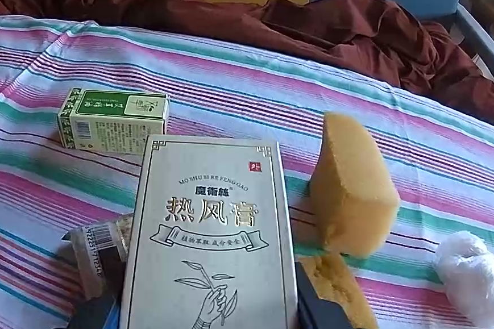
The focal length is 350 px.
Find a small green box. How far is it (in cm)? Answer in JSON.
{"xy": [115, 122], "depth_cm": 21.4}
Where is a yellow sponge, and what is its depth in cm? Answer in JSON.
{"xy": [353, 190], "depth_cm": 16.6}
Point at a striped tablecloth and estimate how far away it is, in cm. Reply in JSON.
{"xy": [473, 179], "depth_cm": 25.5}
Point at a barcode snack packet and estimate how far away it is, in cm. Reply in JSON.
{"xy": [98, 247], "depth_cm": 16.8}
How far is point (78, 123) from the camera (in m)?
0.21
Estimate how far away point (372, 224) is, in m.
0.17
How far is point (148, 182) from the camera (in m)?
0.12
